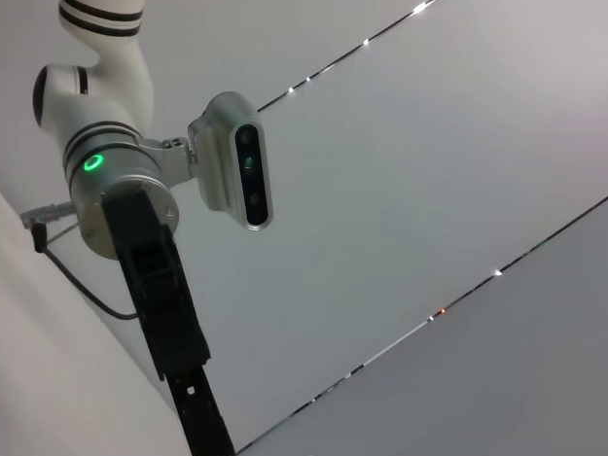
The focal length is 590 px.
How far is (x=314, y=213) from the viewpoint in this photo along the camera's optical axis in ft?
2.721

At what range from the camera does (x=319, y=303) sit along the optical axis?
85.7 cm

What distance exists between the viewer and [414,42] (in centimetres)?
81.0

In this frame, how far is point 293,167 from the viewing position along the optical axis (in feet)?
2.661

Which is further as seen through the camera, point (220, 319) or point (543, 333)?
point (220, 319)

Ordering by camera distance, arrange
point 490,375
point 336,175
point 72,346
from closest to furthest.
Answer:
point 72,346
point 490,375
point 336,175

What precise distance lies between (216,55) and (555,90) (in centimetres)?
49.0

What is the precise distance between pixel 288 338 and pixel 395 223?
230 millimetres

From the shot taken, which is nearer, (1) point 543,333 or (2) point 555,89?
(1) point 543,333

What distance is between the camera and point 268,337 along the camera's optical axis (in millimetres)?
852

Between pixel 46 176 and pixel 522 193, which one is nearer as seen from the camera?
pixel 46 176

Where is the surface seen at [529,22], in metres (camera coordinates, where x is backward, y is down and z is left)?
(-0.837, -0.289, -0.318)

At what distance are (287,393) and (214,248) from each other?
0.246 meters

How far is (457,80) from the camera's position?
832 millimetres

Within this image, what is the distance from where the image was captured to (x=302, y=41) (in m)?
0.779

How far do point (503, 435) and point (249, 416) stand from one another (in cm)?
37.8

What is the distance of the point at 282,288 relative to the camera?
2.762 feet

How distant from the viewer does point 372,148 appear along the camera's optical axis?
32.58 inches

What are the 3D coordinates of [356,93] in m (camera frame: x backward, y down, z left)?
(-0.808, -0.184, -0.072)

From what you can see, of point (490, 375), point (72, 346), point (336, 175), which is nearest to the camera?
point (72, 346)

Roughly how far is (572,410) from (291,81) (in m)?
0.516

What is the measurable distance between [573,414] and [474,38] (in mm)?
506

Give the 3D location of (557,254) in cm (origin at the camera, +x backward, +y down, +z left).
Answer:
(-86.8, 3.9, -37.3)
